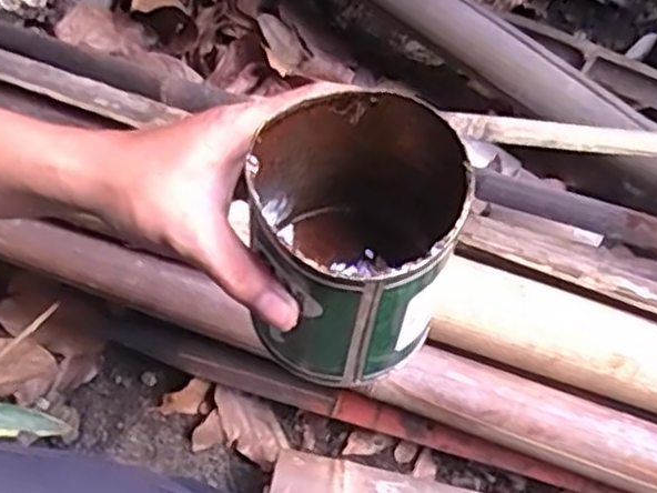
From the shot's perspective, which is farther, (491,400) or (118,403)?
(118,403)

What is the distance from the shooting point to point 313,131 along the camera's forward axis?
38.5 centimetres

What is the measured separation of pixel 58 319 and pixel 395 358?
457mm

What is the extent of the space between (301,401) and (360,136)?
0.35 metres

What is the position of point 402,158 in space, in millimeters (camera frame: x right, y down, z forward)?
(38, -46, 406)

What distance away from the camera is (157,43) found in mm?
827

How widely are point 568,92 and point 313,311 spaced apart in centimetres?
48.1

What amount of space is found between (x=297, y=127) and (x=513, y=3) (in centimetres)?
54.9

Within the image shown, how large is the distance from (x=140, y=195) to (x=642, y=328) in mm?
436

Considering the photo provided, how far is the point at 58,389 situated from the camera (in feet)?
2.46

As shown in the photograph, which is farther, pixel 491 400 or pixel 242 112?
pixel 491 400

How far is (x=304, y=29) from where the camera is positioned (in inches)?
32.98

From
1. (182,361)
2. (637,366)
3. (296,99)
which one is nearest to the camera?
(296,99)

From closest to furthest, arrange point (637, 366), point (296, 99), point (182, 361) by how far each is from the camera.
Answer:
point (296, 99) → point (637, 366) → point (182, 361)

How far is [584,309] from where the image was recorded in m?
0.63

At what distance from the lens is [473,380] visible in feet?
2.06

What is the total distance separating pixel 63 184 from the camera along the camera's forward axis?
380mm

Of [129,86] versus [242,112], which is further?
[129,86]

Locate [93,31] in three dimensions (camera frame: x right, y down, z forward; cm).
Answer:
(-24.4, -22.4, 80.7)

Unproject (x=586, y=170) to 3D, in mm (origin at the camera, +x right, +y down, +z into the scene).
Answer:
(241, -71, 741)

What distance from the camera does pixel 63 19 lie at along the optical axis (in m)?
0.79

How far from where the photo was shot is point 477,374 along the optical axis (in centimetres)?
63.1

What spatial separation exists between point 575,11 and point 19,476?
733mm
